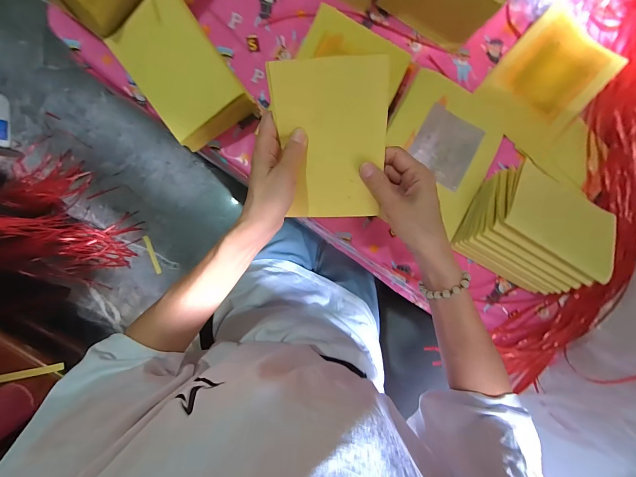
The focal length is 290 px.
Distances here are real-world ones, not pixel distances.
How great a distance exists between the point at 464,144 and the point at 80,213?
1.27 m

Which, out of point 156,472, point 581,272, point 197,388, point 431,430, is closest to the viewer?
point 156,472

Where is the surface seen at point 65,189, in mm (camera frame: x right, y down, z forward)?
(-947, -185, 1089)

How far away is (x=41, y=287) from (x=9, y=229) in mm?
354

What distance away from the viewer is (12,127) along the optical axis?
105.5cm

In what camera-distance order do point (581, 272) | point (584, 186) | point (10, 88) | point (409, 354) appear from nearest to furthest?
point (581, 272), point (584, 186), point (409, 354), point (10, 88)

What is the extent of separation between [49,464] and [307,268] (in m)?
0.49

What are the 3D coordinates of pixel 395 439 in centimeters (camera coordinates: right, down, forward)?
(6.6, 17.2, 24.9)

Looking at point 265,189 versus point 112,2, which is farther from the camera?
point 112,2

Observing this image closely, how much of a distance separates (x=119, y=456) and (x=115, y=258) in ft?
3.65

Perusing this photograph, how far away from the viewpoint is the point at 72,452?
20.5 cm

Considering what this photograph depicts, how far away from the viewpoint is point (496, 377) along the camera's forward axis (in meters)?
0.33

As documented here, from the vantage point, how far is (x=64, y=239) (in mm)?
1026

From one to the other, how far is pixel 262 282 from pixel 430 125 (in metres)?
0.40

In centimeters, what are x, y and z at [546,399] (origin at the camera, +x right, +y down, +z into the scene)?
(35.3, 24.8, 44.8)

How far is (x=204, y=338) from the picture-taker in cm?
46.6

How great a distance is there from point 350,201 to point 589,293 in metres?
0.45

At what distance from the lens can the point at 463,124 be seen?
0.44 meters

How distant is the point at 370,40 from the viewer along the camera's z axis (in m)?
0.45

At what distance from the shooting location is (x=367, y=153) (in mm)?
307

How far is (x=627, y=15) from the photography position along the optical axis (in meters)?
0.53

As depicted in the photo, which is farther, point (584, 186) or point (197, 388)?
point (584, 186)
